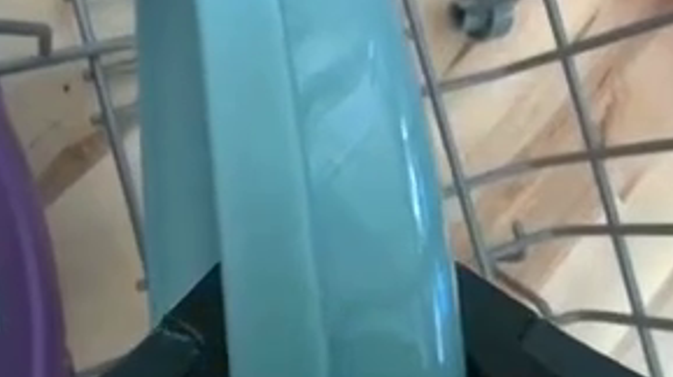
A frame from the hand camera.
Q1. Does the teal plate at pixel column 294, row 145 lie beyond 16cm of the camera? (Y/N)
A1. N

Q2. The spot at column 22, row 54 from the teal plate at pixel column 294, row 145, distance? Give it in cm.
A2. 21.8cm

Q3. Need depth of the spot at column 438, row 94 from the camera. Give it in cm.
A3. 32.5cm

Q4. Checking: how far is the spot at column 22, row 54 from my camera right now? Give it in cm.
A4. 25.0cm

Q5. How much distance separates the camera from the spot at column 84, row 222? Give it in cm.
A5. 26.0cm

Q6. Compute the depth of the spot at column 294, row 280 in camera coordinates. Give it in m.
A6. 0.062m

